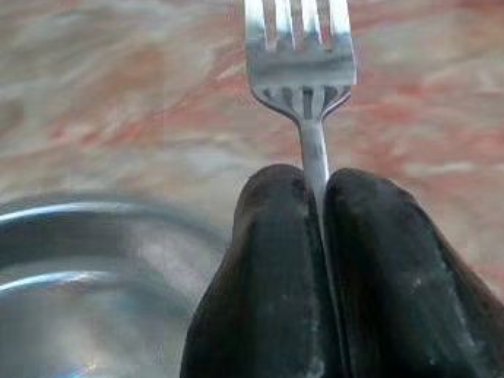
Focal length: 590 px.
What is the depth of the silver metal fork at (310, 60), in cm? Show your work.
Physical span ≈ 2.4 cm
Endpoints: (246, 69), (354, 55)
Apparent span = √((354 - 246)² + (69 - 55)²) = 109 px
Distance = focal length × physical span / apparent span = 590 × 2.4 / 109 = 13.0 cm
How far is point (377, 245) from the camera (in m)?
0.072
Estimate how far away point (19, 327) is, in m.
0.188
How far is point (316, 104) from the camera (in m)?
0.124
